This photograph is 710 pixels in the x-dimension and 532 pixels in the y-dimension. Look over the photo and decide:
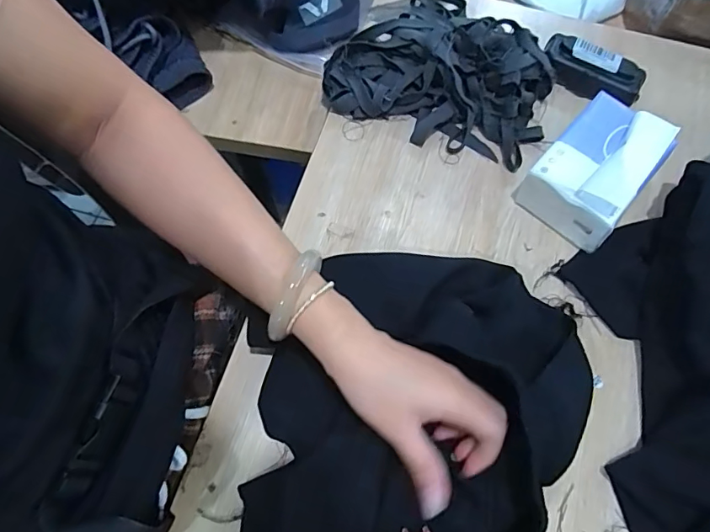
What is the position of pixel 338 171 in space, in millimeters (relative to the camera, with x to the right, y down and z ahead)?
(-15, -92, 472)

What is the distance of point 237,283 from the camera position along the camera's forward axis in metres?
0.344

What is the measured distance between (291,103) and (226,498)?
0.410 metres

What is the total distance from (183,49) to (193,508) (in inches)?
18.23

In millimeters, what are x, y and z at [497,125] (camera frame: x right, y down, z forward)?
(142, -141, 475)

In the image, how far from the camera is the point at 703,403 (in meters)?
0.345

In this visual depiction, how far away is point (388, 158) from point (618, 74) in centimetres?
24.9

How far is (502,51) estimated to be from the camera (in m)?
0.470

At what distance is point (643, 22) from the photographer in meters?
0.548

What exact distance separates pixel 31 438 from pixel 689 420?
1.417ft

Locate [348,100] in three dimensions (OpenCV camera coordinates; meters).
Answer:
(-0.006, -0.167, 0.489)

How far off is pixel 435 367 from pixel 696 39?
505 mm

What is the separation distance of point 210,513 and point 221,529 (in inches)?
0.56

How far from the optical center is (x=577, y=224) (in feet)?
1.377

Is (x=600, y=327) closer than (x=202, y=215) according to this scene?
No

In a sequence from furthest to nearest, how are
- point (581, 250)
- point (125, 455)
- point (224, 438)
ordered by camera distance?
1. point (581, 250)
2. point (224, 438)
3. point (125, 455)

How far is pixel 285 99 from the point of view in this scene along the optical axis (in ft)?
1.851

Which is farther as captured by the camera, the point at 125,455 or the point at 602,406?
the point at 602,406

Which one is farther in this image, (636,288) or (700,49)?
(700,49)

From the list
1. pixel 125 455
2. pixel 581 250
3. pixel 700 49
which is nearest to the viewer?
pixel 125 455

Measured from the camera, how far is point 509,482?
34.1 centimetres

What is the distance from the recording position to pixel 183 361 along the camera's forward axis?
0.362m

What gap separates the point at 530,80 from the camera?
0.468 m
